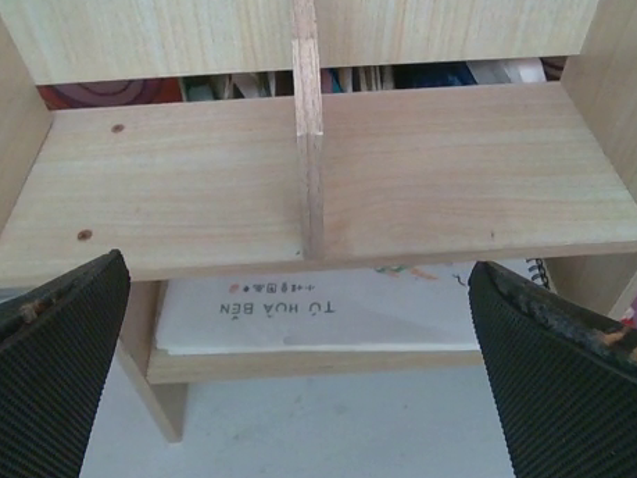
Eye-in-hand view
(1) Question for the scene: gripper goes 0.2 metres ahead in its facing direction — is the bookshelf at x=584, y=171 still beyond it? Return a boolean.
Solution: False
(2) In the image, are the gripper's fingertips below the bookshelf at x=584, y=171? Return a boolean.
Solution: True
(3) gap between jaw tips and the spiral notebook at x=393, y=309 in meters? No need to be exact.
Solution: 0.26
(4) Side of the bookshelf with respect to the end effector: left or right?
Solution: right
